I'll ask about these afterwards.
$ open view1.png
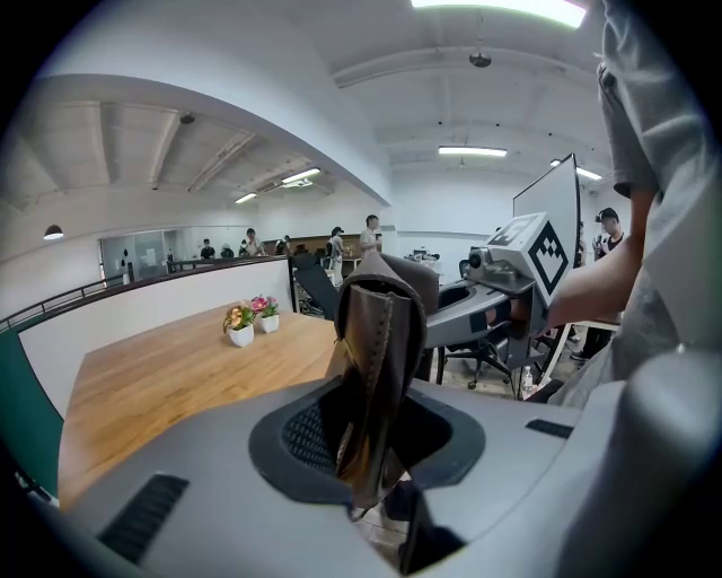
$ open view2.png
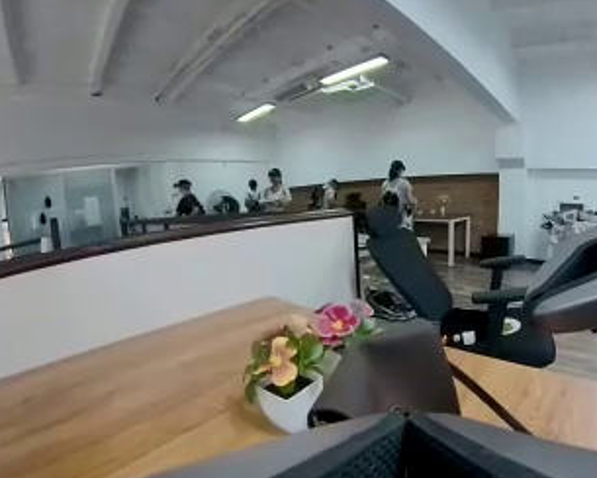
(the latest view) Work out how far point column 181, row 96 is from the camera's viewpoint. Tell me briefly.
Close to 5.83 metres.
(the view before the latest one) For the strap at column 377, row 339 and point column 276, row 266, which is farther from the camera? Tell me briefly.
My answer is point column 276, row 266.
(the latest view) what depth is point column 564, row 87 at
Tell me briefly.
Approximately 2.64 metres.
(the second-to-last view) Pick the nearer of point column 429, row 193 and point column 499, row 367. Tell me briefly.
Point column 499, row 367, I think.
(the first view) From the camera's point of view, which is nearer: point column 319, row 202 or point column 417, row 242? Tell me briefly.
Point column 417, row 242 is nearer the lens.
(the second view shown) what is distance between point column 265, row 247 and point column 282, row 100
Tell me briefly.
Around 4.97 metres, point to point.
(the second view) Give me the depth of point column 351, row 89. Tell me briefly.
I'd say 4.45 metres.
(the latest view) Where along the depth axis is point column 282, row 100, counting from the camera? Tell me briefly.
5.31 metres, roughly.
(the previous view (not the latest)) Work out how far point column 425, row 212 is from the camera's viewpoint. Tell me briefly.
3.88 metres from the camera.
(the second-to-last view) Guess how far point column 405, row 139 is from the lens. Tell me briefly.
The camera is 2.73 metres from point column 405, row 139.
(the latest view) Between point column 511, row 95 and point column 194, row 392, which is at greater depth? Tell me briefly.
Point column 511, row 95 is farther.
